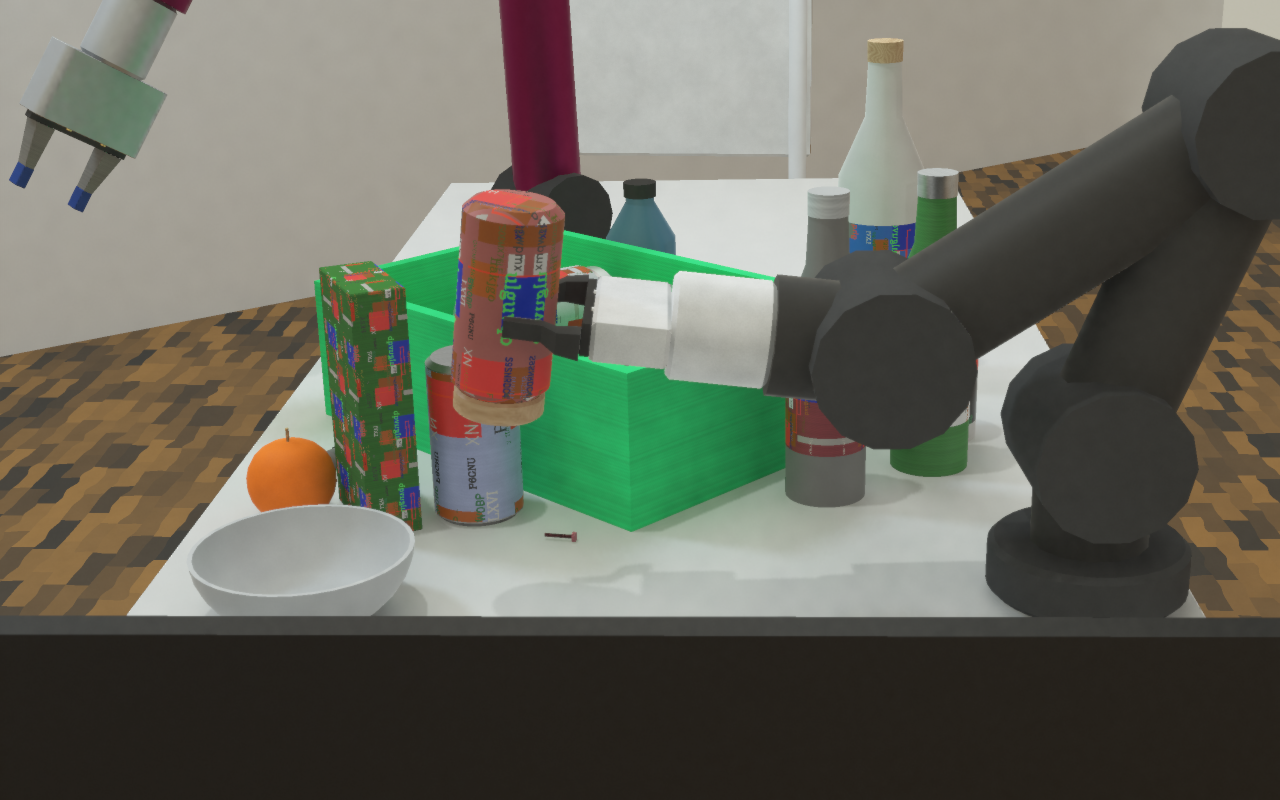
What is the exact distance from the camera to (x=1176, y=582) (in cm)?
106.8

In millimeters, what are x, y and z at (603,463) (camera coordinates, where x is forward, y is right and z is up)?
(1227, -26, -46)

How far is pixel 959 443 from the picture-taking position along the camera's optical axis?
1.31m

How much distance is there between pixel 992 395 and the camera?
58.48 inches

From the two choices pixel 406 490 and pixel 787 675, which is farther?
pixel 406 490

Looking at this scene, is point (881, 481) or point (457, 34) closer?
point (881, 481)

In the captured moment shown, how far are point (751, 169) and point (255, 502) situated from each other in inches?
145.74

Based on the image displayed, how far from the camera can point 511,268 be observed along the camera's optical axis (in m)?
1.01

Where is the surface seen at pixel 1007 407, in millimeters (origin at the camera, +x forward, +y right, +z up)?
(1123, 242, -5)

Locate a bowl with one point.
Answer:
(303, 562)

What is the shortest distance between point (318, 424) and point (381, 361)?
0.29 metres

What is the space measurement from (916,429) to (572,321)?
1.662ft

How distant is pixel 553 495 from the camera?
1278 mm

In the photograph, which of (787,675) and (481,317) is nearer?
(787,675)

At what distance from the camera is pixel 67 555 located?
2695 millimetres

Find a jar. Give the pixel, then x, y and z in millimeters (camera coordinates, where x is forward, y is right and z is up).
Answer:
[498, 288], at (1018, -85, 67)

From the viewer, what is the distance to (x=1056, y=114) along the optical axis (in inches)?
216.90

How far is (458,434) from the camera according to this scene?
1213mm

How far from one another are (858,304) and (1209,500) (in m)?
1.98
